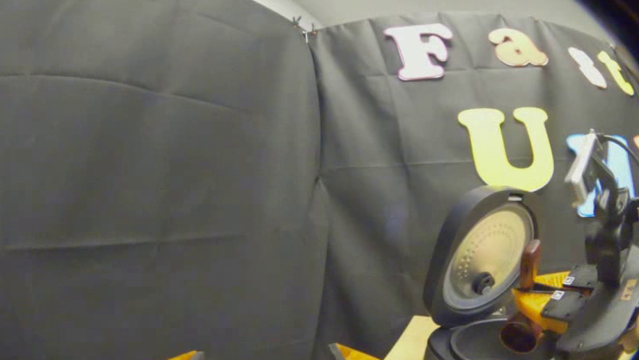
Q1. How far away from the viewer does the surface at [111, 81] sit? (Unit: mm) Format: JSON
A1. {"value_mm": 452}

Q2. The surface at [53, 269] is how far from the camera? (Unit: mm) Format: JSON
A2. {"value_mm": 301}

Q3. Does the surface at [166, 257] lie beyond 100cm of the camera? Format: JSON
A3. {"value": false}

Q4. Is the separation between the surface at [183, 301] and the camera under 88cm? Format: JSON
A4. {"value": true}

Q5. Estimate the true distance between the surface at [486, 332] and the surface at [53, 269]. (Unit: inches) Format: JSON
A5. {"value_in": 31.1}

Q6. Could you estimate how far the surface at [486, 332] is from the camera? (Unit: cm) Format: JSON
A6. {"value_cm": 33.4}

